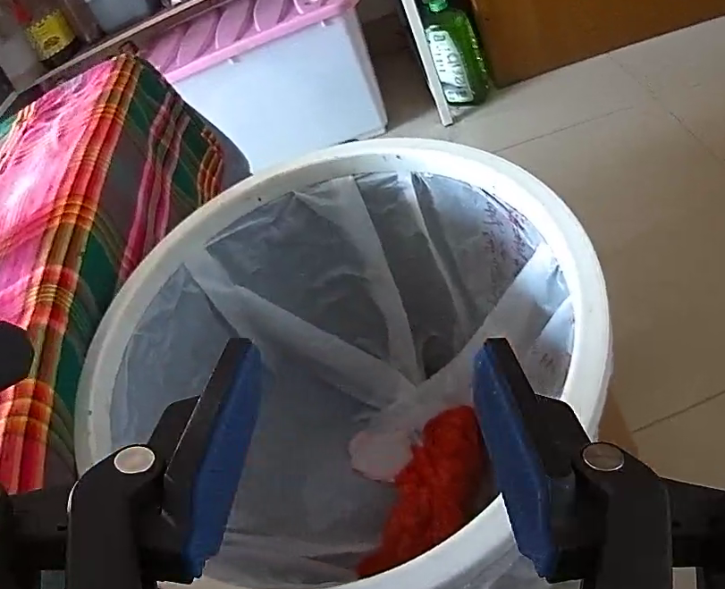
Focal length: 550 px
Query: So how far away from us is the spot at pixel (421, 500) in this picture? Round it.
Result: Estimated at 12 inches.
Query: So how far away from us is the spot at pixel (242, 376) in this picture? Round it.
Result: Estimated at 4 inches.
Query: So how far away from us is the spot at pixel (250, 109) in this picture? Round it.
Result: Estimated at 41 inches.
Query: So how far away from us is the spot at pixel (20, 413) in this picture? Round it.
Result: Estimated at 8 inches.
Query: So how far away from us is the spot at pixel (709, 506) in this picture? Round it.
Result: Estimated at 3 inches.
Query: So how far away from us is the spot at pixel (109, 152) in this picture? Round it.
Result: Estimated at 14 inches.
